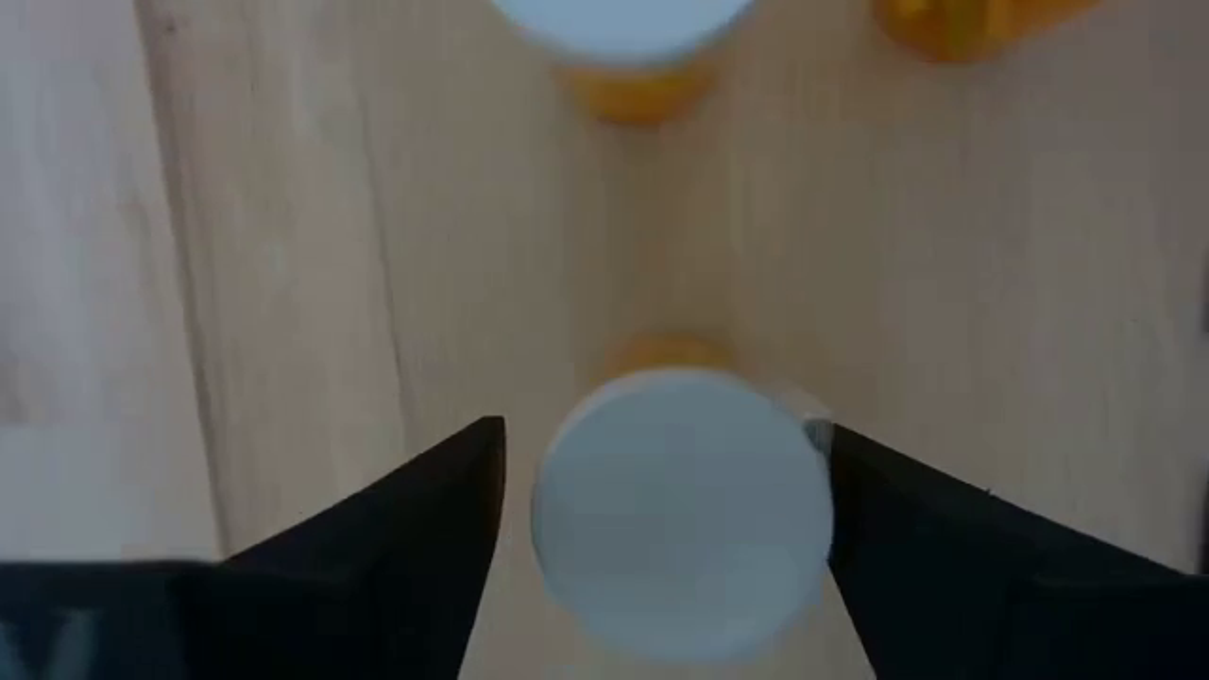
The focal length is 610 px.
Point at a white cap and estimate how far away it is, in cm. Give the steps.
Position in the image: (682, 492)
Edges: (533, 514), (832, 514)
Apparent size = 832 − 533 = 299 px
Actual size ≈ 4.3 cm
Depth = focal length × actual size ÷ apparent size = 610 × 4.3 ÷ 299 = 8.8 cm
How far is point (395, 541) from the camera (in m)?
0.06
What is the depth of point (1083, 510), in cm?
20.3
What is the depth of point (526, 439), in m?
0.21
